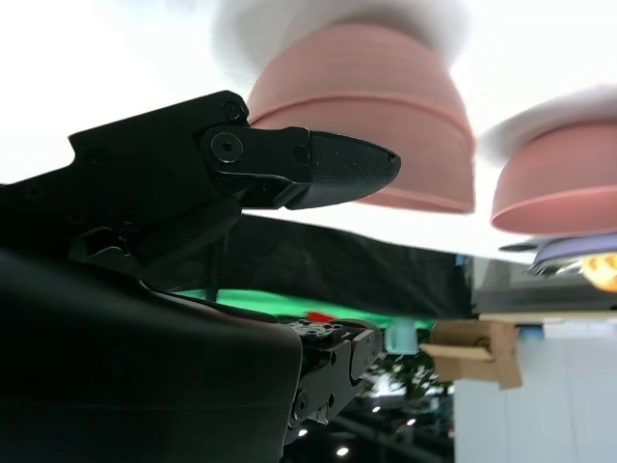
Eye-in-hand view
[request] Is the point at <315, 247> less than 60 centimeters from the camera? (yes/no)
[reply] no
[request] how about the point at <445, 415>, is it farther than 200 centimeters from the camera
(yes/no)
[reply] yes
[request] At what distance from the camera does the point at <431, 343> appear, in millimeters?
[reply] 1911 millimeters
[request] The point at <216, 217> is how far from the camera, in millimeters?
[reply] 87 millimeters
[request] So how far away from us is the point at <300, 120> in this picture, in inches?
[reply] 5.3 inches
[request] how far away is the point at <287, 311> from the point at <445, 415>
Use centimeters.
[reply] 462.8 centimeters
